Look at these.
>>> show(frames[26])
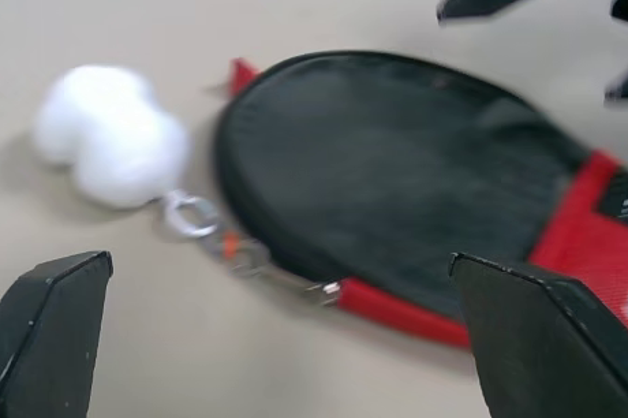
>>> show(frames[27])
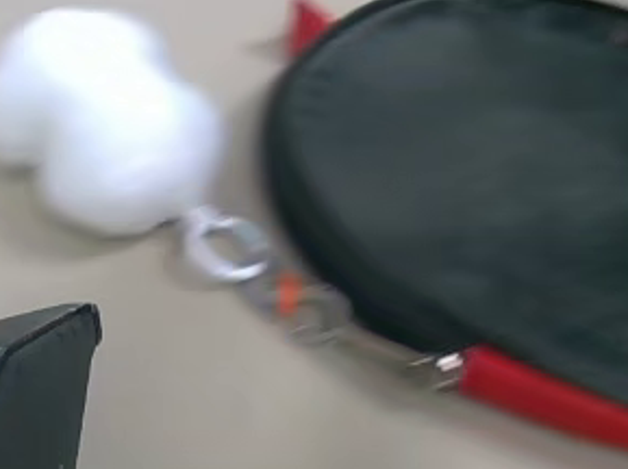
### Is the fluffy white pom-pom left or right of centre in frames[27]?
Left

